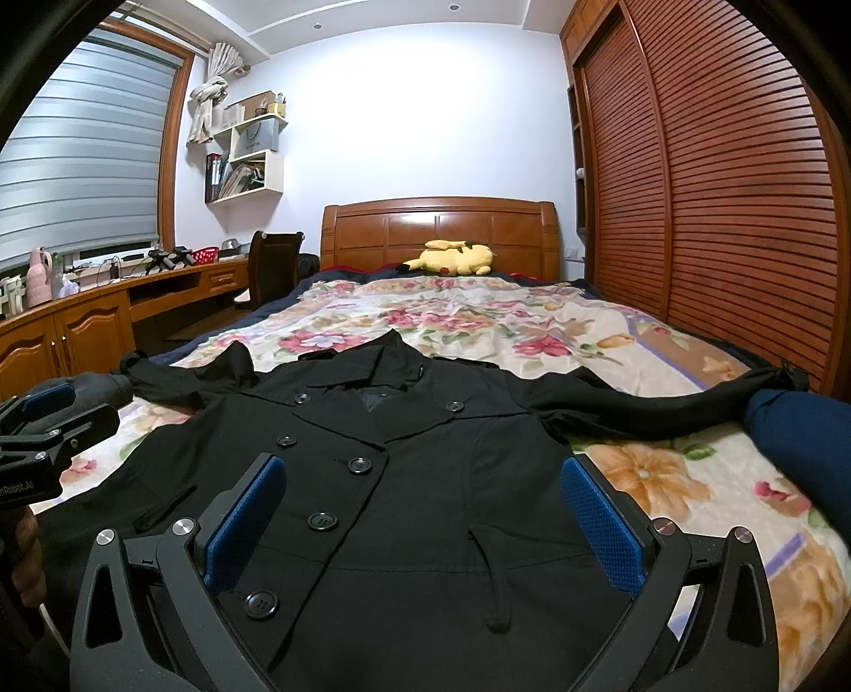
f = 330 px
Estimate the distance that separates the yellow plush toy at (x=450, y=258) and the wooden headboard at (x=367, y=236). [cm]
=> 56.1 cm
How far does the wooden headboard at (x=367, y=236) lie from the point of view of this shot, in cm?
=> 185.7 cm
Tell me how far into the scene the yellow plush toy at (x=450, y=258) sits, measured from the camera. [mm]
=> 1636 mm
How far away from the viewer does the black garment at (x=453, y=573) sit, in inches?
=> 6.8 in
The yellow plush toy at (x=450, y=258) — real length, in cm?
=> 36.8 cm
